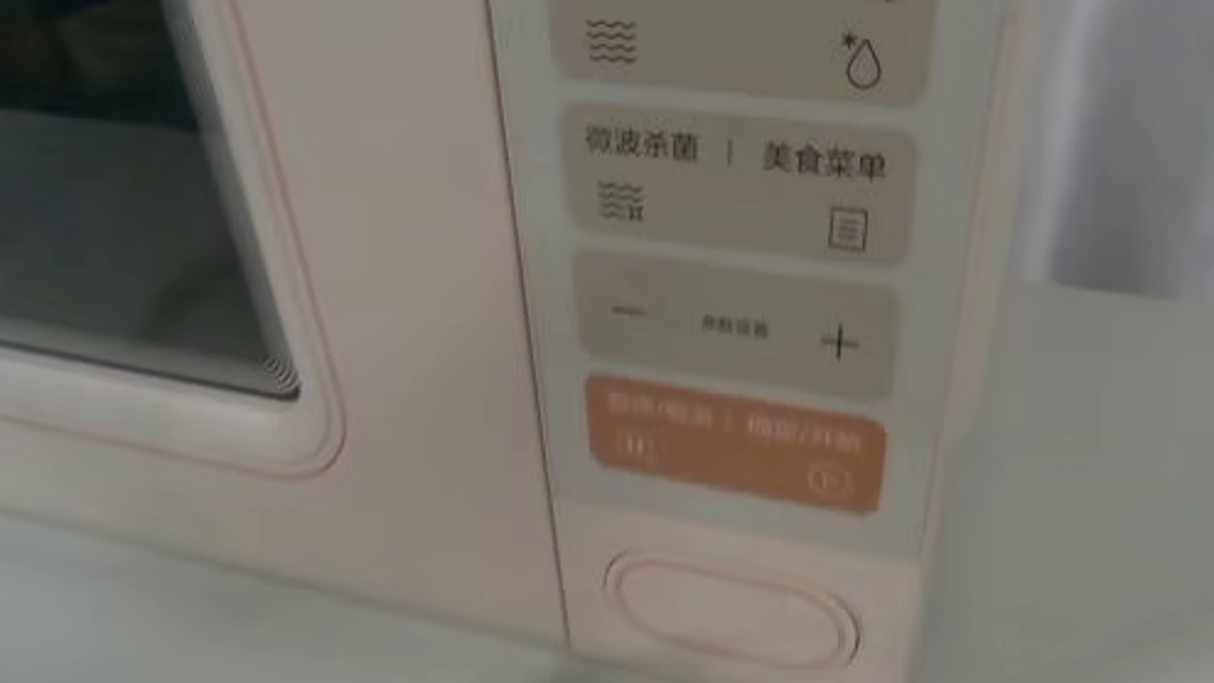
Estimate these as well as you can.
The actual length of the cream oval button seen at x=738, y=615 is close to 5.7 centimetres.
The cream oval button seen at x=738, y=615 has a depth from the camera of 21.4 centimetres.
